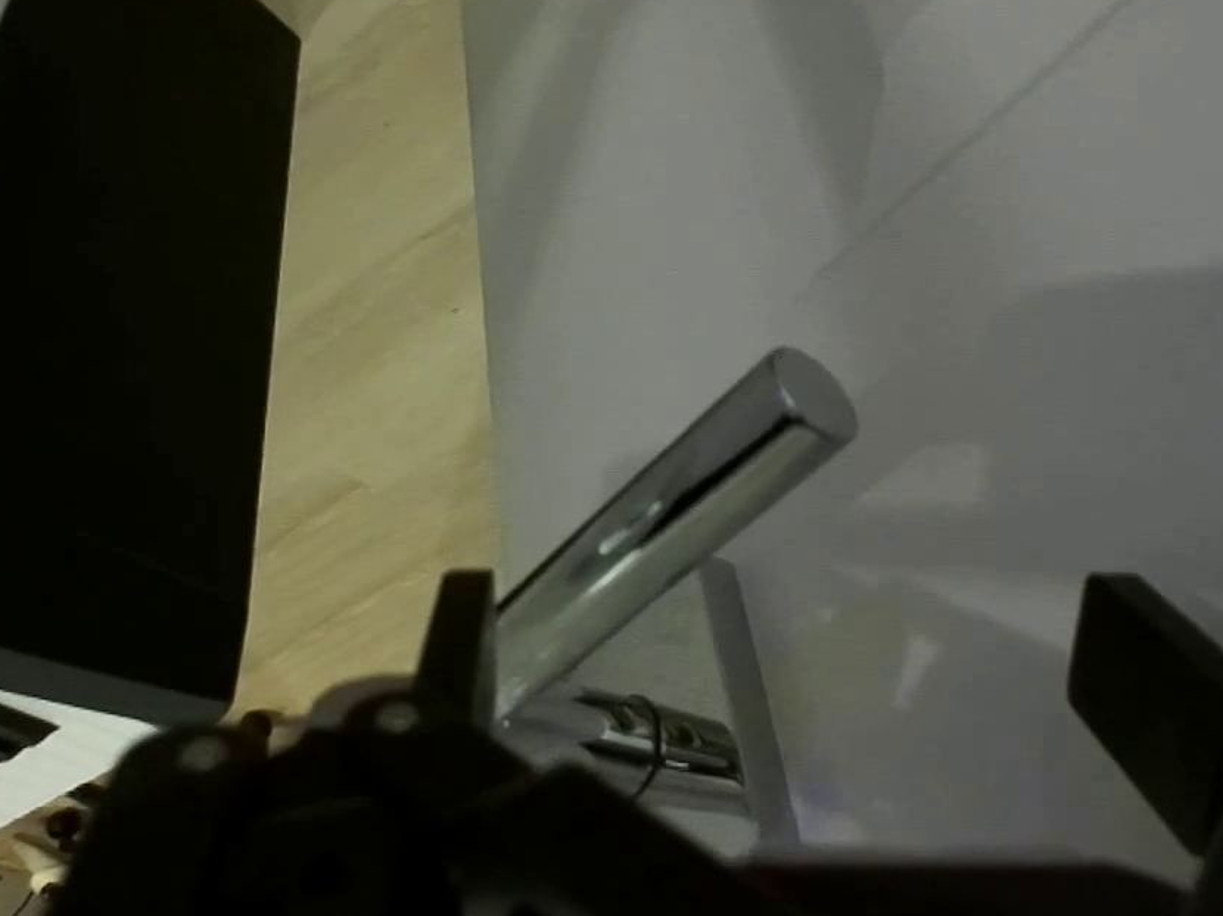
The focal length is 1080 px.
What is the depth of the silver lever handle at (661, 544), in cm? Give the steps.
True span ≈ 1.7 cm
Opposite edges: (618, 492), (686, 574)
Apparent span = sqrt((686 - 618)^2 + (574 - 492)^2) = 107 px
Distance from the camera = focal length * true span / apparent span = 1080 * 1.7 / 107 = 17.2 cm
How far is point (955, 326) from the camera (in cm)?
23.0
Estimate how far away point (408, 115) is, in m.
1.248
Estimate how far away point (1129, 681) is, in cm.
14.4
